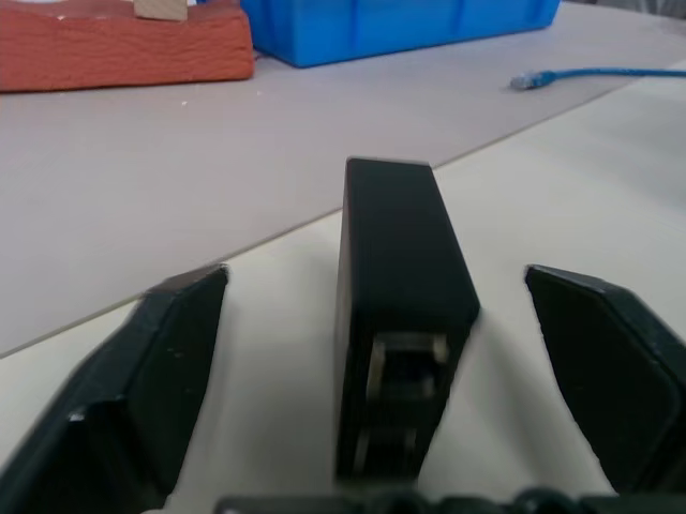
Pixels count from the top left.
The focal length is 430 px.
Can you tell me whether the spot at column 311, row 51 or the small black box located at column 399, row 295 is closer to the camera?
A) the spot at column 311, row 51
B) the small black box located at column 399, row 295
B
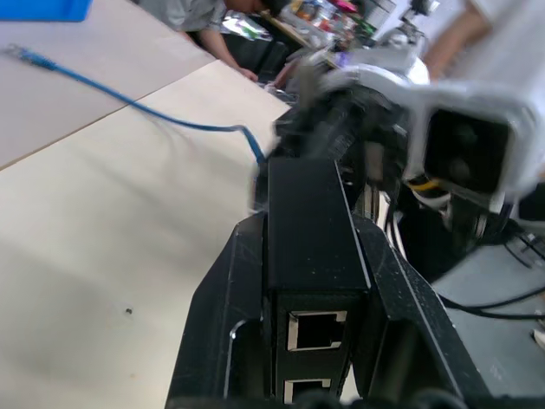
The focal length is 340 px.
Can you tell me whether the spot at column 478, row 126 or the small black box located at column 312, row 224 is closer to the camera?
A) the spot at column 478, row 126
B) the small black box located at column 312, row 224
B
